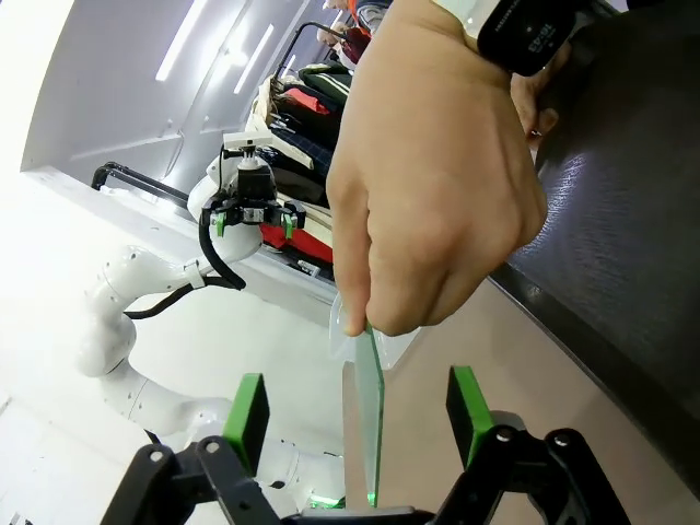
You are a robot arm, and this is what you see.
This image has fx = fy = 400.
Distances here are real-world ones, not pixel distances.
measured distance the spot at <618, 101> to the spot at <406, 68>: 0.7 ft.
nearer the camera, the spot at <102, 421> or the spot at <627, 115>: The spot at <627, 115>.
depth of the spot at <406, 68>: 0.5 ft.
